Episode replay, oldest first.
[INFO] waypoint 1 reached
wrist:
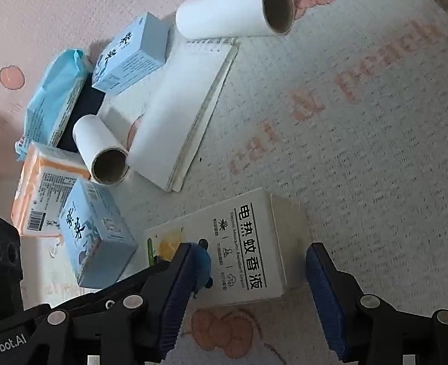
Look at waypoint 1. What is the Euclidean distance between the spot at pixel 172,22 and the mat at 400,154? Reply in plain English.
The 3D distance between the spot at pixel 172,22 and the mat at 400,154 comes to 11.3 in.
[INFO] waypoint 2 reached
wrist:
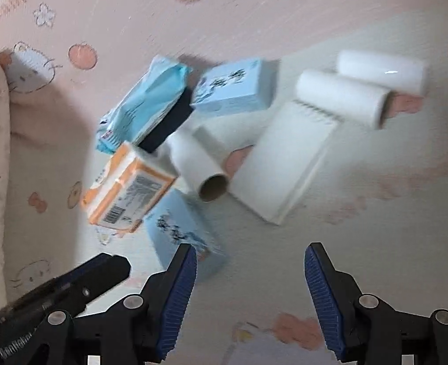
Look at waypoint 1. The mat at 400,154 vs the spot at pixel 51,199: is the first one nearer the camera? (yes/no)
yes
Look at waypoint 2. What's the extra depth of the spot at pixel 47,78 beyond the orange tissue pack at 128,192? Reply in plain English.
The depth of the spot at pixel 47,78 exceeds that of the orange tissue pack at 128,192 by 6.3 in.
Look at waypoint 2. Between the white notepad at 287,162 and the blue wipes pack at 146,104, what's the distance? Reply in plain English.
Straight-line distance, the white notepad at 287,162 to the blue wipes pack at 146,104: 7.9 in.
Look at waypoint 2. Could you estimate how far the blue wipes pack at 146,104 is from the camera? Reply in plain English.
As far as I can tell, the blue wipes pack at 146,104 is 13.6 in from the camera.
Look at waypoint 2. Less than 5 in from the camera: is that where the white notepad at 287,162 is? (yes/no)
no
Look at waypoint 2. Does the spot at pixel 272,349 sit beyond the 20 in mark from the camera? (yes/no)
no
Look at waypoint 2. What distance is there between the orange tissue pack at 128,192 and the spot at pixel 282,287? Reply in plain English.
Going straight from the orange tissue pack at 128,192 to the spot at pixel 282,287 covers 8.1 in.
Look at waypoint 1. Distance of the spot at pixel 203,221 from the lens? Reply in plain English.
In camera coordinates, the spot at pixel 203,221 has a depth of 5.2 in.
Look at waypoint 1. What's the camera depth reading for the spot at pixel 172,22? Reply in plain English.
The spot at pixel 172,22 has a depth from the camera of 11.1 in.
